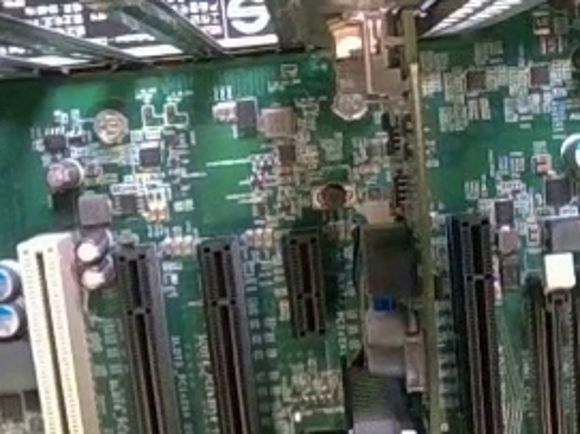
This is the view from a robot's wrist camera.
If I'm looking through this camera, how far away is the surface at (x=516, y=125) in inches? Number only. 8.1
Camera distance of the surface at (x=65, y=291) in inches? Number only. 7.9
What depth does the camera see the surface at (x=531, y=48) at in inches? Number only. 8.0
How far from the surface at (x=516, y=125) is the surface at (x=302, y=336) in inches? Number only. 2.9
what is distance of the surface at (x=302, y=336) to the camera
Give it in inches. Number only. 8.2
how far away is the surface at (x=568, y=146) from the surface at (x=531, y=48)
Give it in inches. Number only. 1.0
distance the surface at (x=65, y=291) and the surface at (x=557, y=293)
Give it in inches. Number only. 4.7
